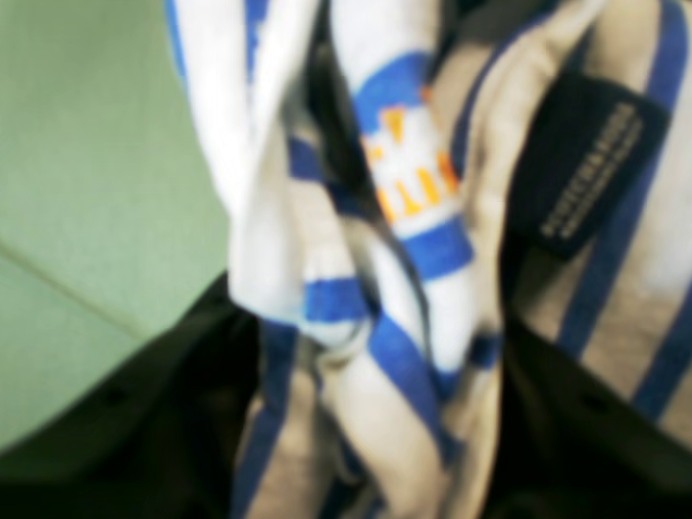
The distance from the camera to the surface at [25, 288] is 202 millimetres.
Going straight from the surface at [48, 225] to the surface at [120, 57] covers 82 millimetres.
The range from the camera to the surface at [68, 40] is 186 millimetres.
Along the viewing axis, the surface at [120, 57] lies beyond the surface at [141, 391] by 114 millimetres.
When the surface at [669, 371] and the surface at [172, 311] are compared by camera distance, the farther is the surface at [172, 311].
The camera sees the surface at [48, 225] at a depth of 196 millimetres.
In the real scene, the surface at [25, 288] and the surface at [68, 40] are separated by 114 millimetres, point to point.
